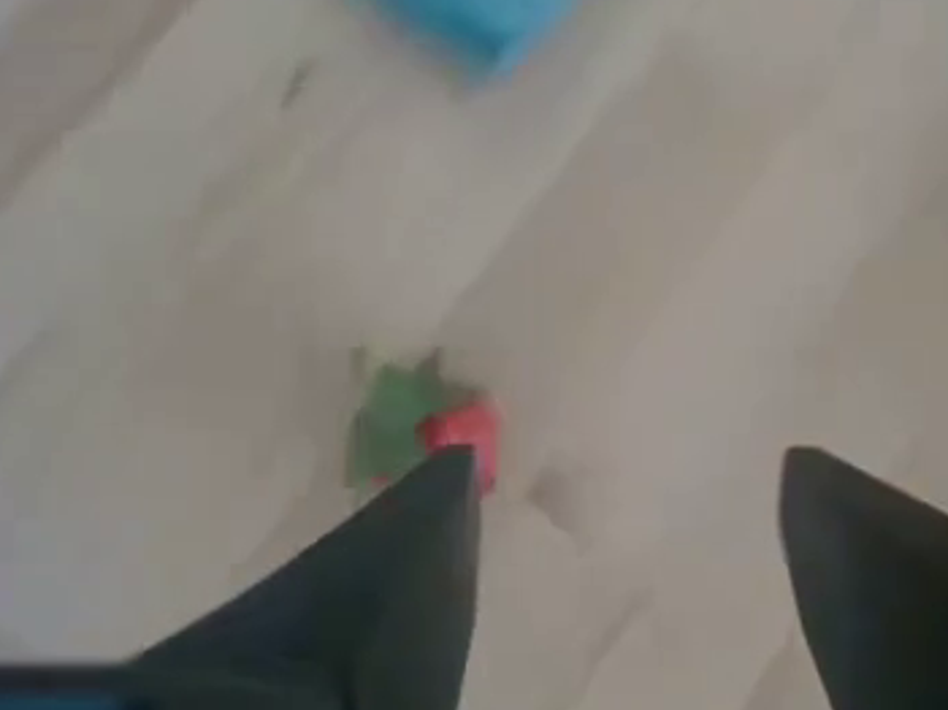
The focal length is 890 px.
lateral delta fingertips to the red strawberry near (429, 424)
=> Left 1.5 in
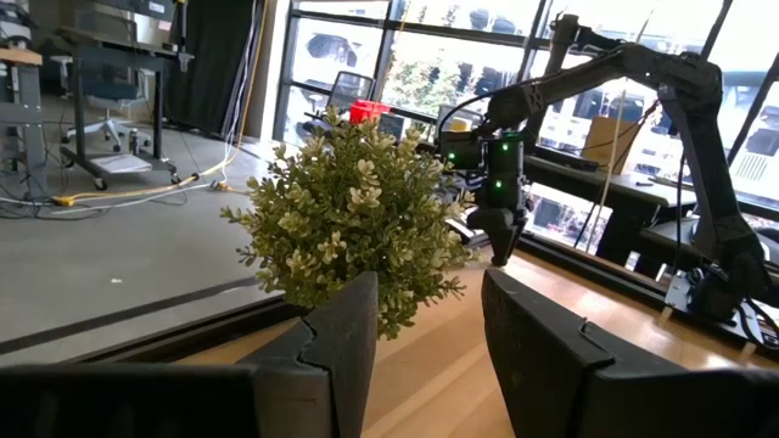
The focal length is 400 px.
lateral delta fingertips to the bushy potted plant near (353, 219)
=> Left 1.5 in
